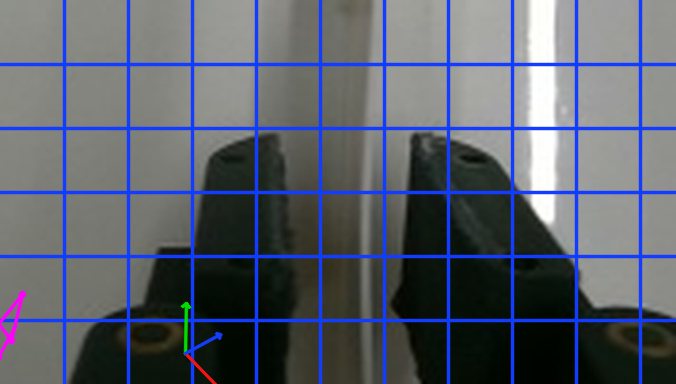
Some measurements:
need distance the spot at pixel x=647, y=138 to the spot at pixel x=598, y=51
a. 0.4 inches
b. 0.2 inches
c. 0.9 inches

c.

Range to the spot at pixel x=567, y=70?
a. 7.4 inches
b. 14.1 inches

a.

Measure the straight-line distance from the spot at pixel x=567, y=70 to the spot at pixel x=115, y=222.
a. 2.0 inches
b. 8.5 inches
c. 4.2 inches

c.

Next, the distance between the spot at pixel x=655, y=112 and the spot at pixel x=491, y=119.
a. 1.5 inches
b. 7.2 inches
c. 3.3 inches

a.

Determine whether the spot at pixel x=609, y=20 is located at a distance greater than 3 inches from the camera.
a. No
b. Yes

b.

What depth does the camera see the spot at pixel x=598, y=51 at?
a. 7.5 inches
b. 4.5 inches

a.

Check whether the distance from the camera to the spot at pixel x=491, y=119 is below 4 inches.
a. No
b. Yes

a.

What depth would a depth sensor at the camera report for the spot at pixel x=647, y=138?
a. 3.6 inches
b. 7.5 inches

b.

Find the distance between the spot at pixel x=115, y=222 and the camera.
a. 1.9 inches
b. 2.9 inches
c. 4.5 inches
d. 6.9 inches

d.

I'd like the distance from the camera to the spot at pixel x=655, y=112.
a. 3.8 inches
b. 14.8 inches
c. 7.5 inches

c.

